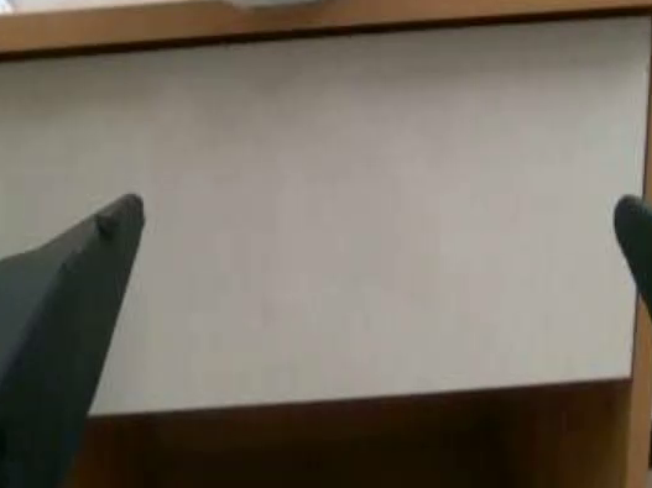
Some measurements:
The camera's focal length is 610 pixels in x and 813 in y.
point <189, 129> depth (from camera):
29 centimetres.
larger camera distance point <160, 454> or point <356, 204>:
Point <160, 454>.
point <313, 468> z distance from camera:
65 centimetres.
depth to point <564, 292>:
31 centimetres.
